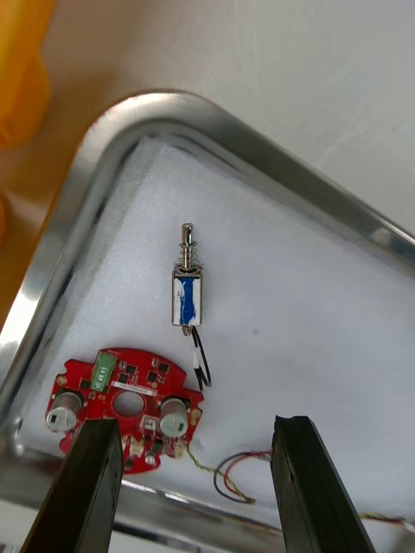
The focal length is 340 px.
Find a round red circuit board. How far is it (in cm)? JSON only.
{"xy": [121, 406], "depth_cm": 20.9}
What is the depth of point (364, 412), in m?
0.231
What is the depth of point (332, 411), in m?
0.229
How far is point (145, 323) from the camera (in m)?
0.193
